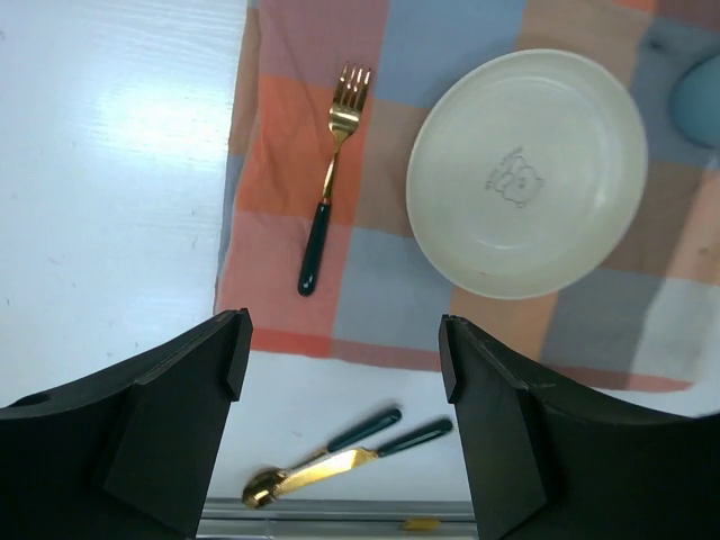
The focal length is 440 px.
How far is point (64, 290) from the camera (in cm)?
37.1
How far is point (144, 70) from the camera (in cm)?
32.4
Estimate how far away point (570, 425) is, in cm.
6.3
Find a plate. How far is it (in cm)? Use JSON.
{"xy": [527, 174], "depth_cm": 37.2}
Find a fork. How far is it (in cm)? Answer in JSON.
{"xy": [326, 180], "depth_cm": 35.6}
